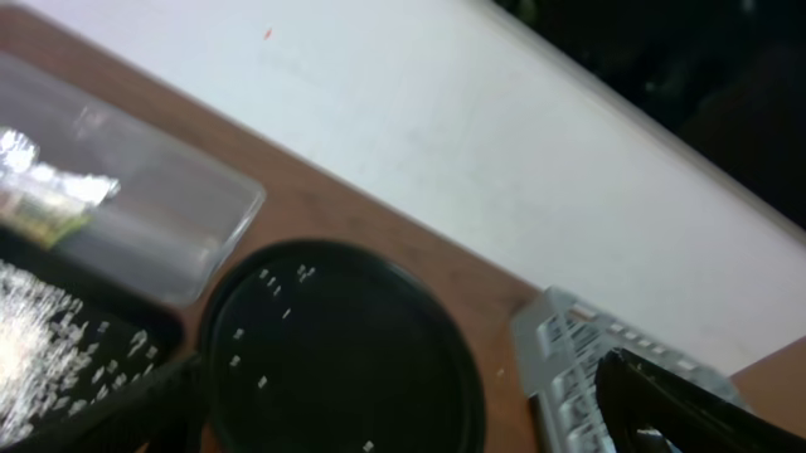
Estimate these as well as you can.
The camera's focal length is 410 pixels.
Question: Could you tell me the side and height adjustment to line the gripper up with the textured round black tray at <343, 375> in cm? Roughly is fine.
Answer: Left: 7 centimeters and down: 29 centimeters.

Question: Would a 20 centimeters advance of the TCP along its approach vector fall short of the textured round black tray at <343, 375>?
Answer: Yep.

